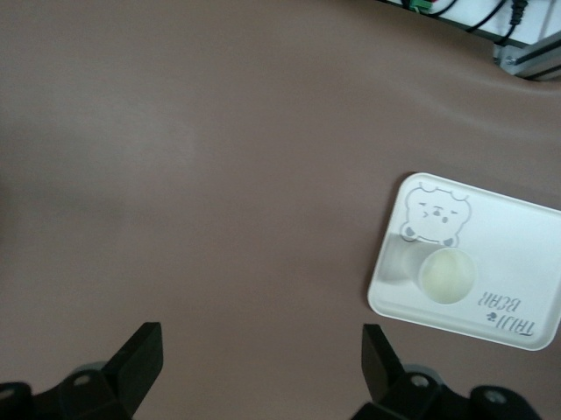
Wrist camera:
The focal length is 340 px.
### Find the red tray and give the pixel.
I'd need a view that shows the red tray, and this one doesn't.

